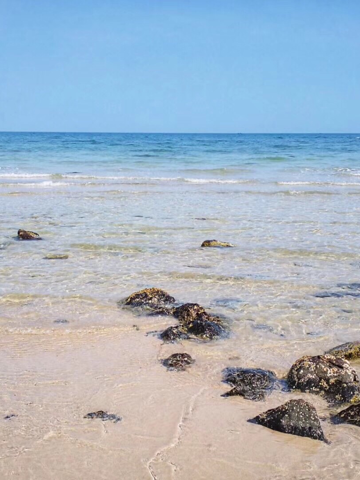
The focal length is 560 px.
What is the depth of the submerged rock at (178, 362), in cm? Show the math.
Opposite edges: (161, 362), (195, 361)
True size: about 30.5 cm
Size in the image = sqrt((195 - 161)^2 + (362 - 361)^2) = 34 px
Depth = focal length * true size / size in the image = 560 * 30.5 / 34 = 502.4 cm
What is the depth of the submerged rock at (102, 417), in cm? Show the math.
Opposite edges: (86, 413), (121, 418)
True size: about 26.5 cm
Size in the image = sqrt((121 - 86)^2 + (418 - 413)^2) = 35 px
Depth = focal length * true size / size in the image = 560 * 26.5 / 35 = 424.0 cm
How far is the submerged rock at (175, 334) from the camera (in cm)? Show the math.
Opposite edges: (159, 338), (185, 330)
True size: about 28.0 cm
Size in the image = sqrt((185 - 159)^2 + (338 - 330)^2) = 27 px
Depth = focal length * true size / size in the image = 560 * 28.0 / 27 = 580.7 cm
